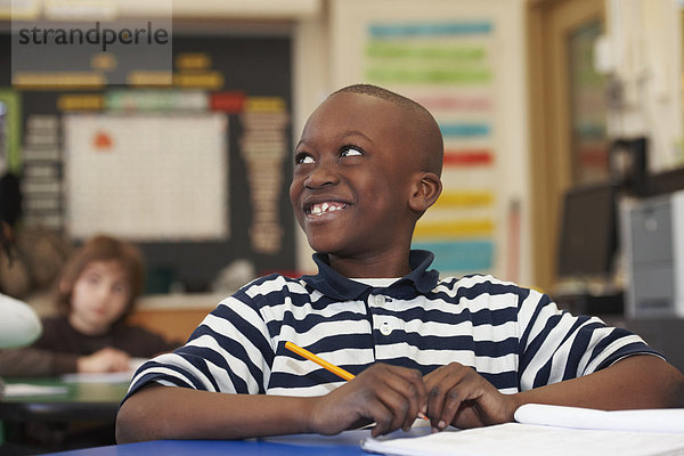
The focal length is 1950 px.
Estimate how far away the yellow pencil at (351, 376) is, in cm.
181.7
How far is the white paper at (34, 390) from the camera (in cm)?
261.8
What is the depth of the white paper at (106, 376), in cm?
291.4
